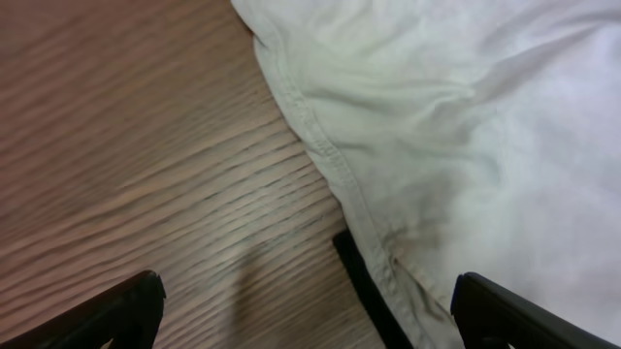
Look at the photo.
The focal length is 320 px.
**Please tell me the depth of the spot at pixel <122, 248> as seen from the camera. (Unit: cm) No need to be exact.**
18

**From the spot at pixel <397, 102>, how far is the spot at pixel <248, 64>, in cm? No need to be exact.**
10

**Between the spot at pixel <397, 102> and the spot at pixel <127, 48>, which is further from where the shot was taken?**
spot at pixel <127, 48>

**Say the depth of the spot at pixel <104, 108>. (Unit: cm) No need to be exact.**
20

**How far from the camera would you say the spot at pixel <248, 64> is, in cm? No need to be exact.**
20

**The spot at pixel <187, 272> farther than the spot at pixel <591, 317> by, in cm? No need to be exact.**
4

